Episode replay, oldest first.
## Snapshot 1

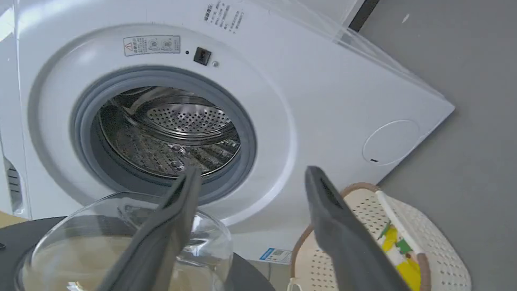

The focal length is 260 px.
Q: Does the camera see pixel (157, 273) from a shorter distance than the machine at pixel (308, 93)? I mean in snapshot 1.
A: yes
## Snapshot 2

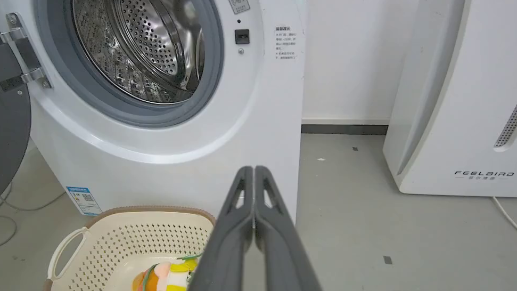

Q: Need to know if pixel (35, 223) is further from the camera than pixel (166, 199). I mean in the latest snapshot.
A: yes
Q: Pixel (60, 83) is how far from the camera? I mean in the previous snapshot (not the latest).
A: Roughly 39.1 centimeters.
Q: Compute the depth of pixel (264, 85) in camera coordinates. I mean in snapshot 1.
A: Somewhere near 42.5 centimeters.
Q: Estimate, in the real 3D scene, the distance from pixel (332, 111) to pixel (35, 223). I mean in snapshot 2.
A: That's roughly 104.3 centimeters.
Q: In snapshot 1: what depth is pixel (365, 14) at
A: I'd say 82.8 centimeters.
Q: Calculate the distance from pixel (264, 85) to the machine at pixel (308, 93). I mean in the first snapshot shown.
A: I get 7.0 centimeters.
